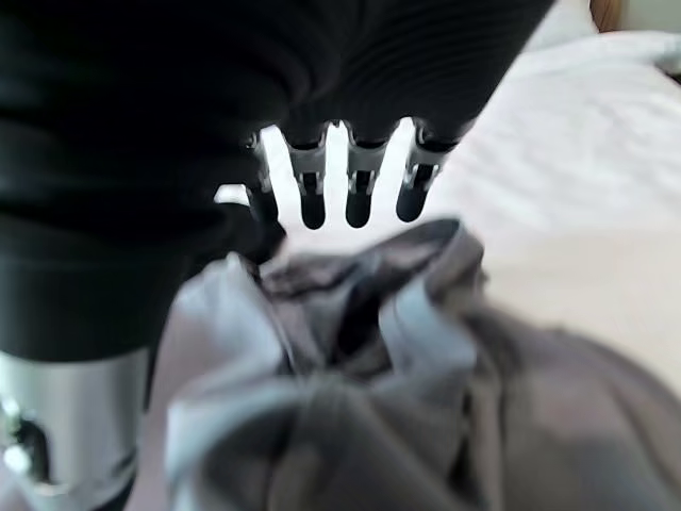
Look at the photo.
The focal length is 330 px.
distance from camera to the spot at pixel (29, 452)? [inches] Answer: 3.4
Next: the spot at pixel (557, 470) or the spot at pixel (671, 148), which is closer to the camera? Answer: spot at pixel (557, 470)
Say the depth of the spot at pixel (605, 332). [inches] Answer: 10.5
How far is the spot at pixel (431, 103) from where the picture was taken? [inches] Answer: 3.4
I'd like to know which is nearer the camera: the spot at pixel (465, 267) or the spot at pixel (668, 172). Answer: spot at pixel (465, 267)
